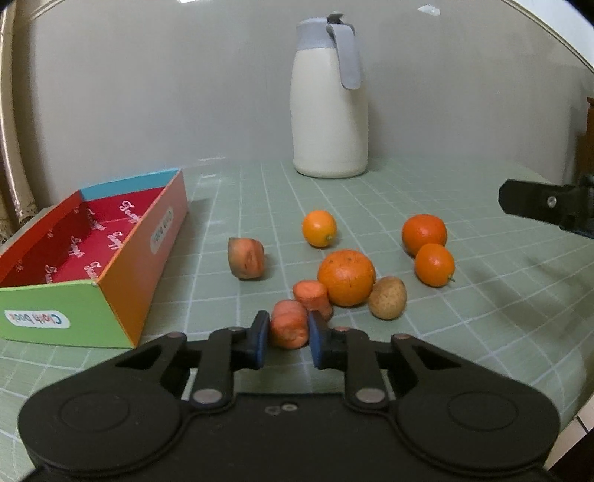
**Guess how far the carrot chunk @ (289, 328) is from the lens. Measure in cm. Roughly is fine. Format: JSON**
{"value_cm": 14}

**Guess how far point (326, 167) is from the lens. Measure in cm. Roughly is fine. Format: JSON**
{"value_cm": 41}

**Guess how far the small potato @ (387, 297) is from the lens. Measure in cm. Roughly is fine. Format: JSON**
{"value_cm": 16}

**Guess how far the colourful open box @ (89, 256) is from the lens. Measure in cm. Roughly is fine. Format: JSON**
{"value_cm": 25}

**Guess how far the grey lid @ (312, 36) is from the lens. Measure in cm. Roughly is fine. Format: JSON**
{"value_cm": 31}

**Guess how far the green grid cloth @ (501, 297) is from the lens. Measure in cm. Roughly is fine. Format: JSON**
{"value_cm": 17}

